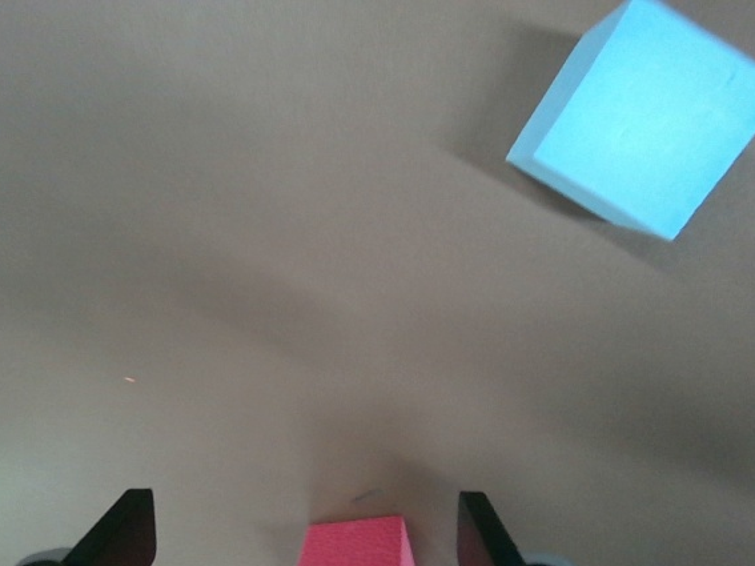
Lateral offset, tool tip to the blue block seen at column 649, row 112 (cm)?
11.5 cm to the right
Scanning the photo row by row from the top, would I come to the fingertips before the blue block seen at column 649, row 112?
no
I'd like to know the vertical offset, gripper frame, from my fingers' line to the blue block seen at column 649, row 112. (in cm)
13.3 cm up
